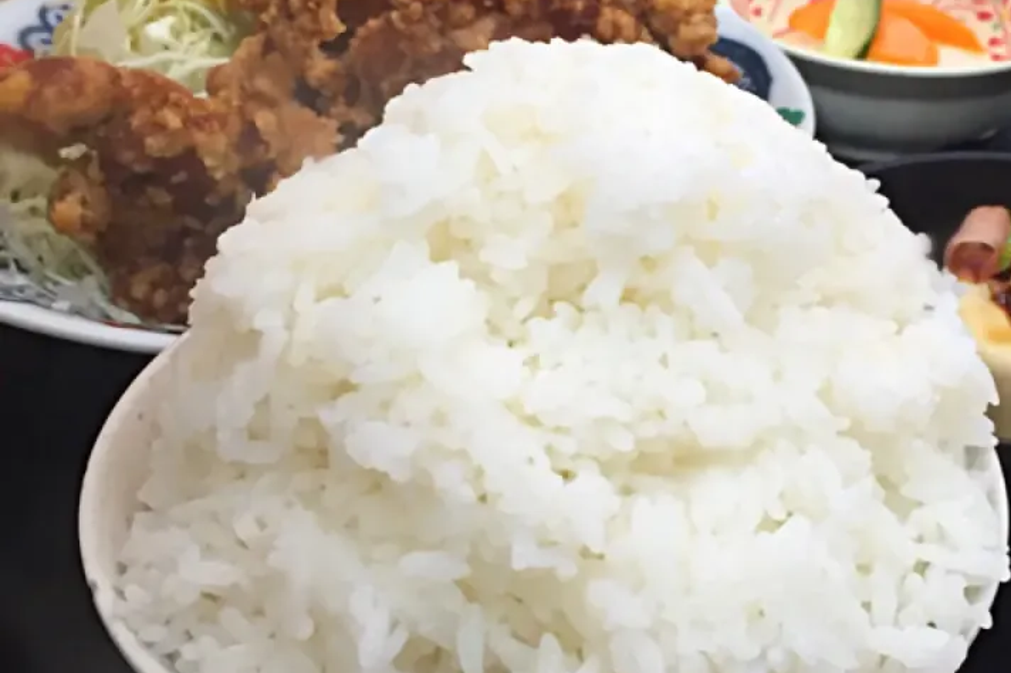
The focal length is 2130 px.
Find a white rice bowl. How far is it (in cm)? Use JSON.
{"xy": [564, 450], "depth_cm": 34.9}
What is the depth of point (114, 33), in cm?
50.8
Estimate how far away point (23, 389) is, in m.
0.452
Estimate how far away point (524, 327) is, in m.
0.360
